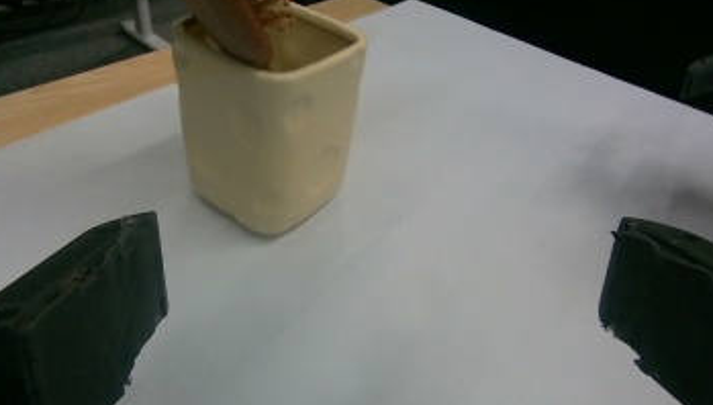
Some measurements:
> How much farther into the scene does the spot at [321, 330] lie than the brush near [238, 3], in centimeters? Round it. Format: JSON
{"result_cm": 6}
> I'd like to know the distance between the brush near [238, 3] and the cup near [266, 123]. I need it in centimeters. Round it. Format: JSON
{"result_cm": 6}
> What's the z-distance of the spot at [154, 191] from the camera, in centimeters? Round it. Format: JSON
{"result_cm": 29}
